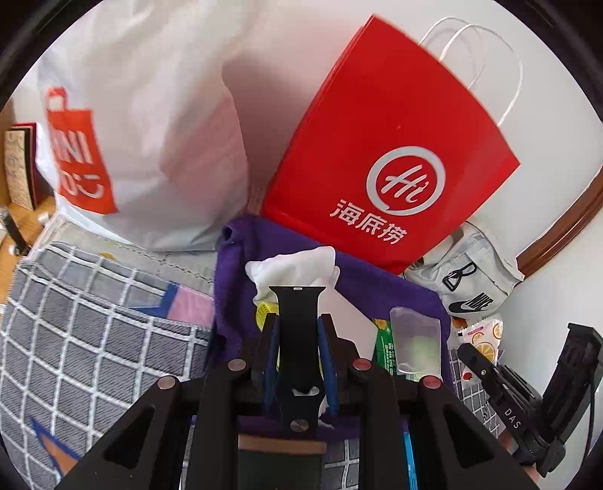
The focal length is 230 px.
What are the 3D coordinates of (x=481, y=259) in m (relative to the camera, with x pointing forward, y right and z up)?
(0.293, 0.300, 0.005)

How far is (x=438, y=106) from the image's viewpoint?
134mm

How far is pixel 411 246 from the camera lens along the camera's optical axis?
27.6cm

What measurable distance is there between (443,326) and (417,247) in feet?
0.485

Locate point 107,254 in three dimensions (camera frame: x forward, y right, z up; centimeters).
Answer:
(18.1, -19.8, 0.8)

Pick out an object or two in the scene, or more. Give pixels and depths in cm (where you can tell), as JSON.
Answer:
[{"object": "grey checked bedcover", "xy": [94, 339]}, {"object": "purple cloth", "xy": [233, 286], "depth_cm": 20.8}, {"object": "black watch strap", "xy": [300, 339], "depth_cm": 11.8}]

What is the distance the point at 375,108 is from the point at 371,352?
207 millimetres

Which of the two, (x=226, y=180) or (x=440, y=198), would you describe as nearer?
(x=226, y=180)

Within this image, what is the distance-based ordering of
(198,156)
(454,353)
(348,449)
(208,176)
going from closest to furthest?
(198,156), (208,176), (348,449), (454,353)

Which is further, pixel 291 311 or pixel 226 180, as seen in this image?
pixel 226 180

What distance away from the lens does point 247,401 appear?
0.213 ft

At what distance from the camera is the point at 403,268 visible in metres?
0.316

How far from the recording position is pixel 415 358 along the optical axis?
26.2 cm

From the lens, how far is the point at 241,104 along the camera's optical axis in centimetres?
23.8

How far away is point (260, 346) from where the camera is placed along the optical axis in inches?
3.55

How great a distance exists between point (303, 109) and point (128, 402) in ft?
1.183

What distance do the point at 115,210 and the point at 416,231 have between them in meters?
0.305

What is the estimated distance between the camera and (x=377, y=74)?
0.410 feet
